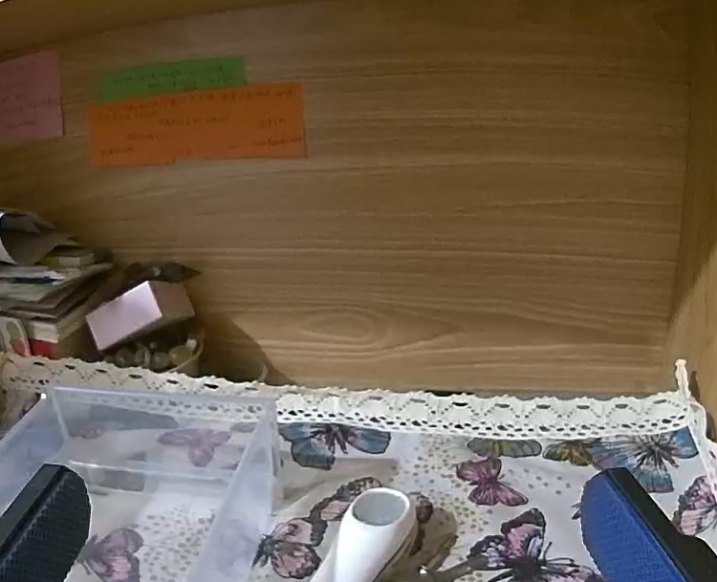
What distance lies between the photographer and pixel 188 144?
1.606ft

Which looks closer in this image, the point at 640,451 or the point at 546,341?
the point at 640,451

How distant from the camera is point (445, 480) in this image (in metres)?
0.383

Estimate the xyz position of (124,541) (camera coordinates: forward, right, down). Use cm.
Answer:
(32.6, -14.6, 15.7)

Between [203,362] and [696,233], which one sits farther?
[203,362]

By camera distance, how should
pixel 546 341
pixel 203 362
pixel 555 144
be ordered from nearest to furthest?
pixel 555 144 < pixel 546 341 < pixel 203 362

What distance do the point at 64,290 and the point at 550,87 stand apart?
0.433 m

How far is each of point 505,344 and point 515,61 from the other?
23.9cm

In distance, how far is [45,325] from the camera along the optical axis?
1.473ft

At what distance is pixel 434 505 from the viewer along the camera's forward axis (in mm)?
364

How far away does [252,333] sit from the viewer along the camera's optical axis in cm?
53.9

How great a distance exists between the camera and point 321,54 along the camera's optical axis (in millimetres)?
448

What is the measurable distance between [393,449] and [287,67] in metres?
0.312

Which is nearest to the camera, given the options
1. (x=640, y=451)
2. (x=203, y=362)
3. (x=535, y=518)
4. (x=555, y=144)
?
(x=535, y=518)

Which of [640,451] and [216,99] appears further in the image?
[216,99]

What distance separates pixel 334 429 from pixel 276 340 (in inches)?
5.17

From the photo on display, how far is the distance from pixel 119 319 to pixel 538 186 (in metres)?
0.363

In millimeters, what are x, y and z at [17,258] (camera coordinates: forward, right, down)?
(463, -302, -31)

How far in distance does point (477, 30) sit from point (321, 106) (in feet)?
0.459

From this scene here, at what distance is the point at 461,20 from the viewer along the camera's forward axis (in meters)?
0.421

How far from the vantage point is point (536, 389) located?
0.511 meters

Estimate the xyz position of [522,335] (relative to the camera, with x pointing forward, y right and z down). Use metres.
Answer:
(0.500, 0.143, 0.038)

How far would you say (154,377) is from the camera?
1.477 feet
